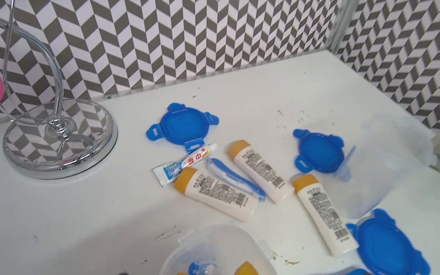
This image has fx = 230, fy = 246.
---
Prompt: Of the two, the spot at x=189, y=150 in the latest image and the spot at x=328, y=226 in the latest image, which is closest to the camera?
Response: spot at x=328, y=226 in the latest image

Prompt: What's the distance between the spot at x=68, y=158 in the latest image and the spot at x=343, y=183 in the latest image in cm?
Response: 40.9

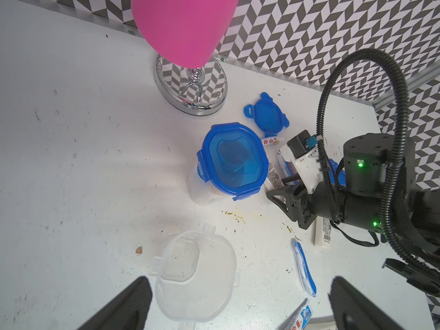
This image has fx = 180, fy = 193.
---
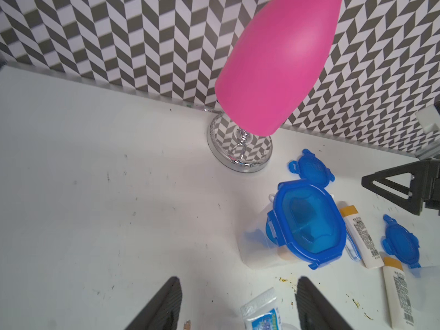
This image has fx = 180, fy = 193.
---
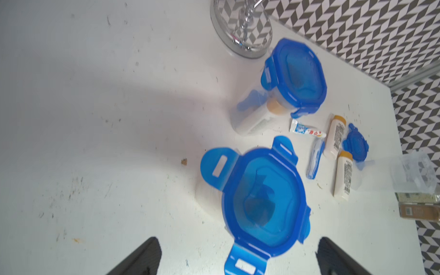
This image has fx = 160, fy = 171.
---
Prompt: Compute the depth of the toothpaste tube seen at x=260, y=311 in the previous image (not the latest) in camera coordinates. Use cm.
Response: 25.5

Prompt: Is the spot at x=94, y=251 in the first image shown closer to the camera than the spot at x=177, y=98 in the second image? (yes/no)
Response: yes

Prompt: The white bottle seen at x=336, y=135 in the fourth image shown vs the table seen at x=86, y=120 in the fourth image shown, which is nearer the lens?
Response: table

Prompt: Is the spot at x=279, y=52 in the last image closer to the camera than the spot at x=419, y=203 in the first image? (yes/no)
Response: yes

